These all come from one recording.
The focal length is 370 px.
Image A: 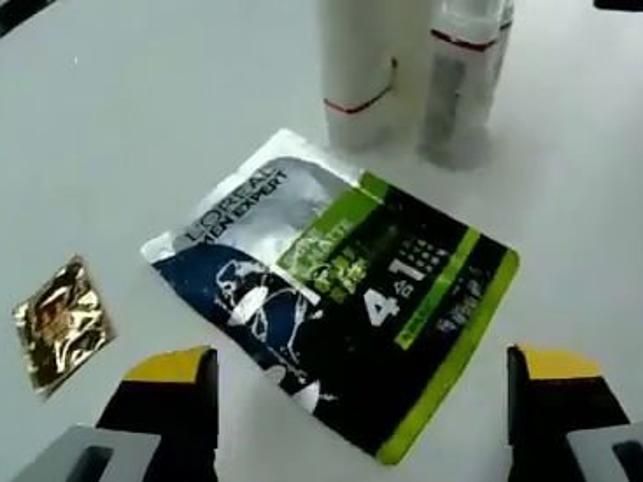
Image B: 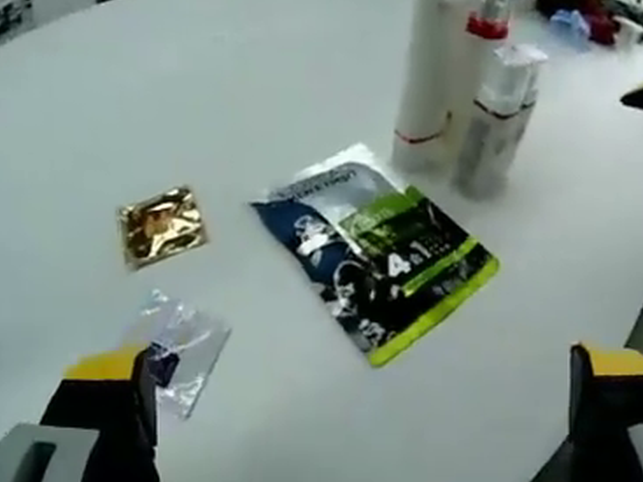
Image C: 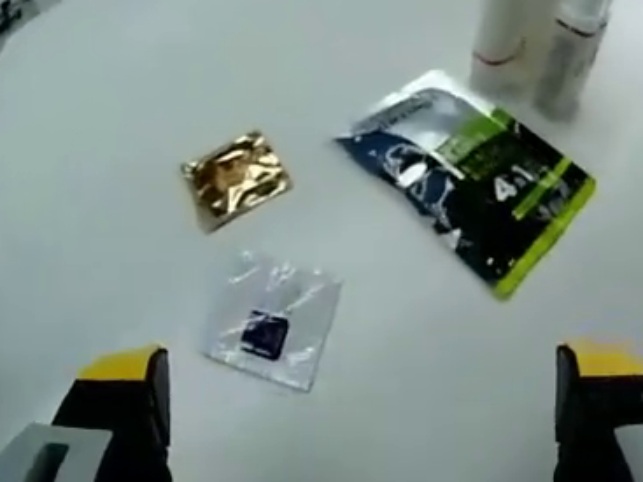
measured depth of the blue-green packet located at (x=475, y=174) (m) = 0.216
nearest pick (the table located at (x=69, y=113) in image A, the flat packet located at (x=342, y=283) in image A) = flat packet
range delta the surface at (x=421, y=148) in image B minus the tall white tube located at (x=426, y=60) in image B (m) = 0.061
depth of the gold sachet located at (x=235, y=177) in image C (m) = 0.240
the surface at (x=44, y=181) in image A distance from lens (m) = 0.229
